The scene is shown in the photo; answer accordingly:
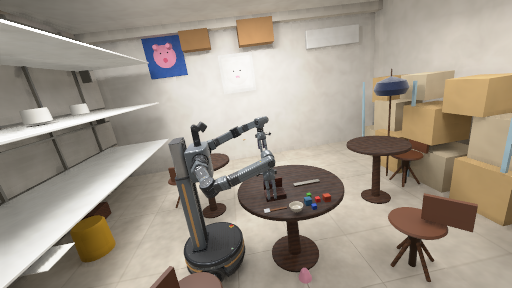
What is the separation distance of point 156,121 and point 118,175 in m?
2.293

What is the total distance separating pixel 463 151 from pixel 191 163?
11.178 ft

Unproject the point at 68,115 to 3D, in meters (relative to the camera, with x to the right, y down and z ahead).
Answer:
(-2.928, -0.445, 3.297)

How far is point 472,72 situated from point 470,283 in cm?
284.1

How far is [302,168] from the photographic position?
2.267 metres

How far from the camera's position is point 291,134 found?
5130 millimetres

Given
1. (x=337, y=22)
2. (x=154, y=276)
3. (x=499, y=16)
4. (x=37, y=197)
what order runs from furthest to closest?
(x=337, y=22) → (x=499, y=16) → (x=37, y=197) → (x=154, y=276)

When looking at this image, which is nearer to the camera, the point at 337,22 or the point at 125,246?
the point at 125,246

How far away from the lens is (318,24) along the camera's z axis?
4.542 metres

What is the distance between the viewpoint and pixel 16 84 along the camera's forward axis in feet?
8.718

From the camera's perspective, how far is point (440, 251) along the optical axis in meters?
1.964

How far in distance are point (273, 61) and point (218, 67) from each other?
1204mm

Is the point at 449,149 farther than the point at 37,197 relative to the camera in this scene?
Yes

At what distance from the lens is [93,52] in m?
2.497

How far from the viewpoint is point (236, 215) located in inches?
115.13

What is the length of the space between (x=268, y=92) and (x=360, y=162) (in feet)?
7.917

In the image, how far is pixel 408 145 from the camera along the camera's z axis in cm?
248.9

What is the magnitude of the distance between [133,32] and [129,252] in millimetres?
3752

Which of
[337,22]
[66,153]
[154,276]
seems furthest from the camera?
[337,22]

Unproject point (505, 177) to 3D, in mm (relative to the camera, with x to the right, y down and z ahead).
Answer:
(2431, 326, 2056)

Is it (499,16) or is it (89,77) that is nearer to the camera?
(499,16)

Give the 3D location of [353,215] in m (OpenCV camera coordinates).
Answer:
(1.202, 0.882, 2.603)

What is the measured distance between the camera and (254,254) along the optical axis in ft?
7.291
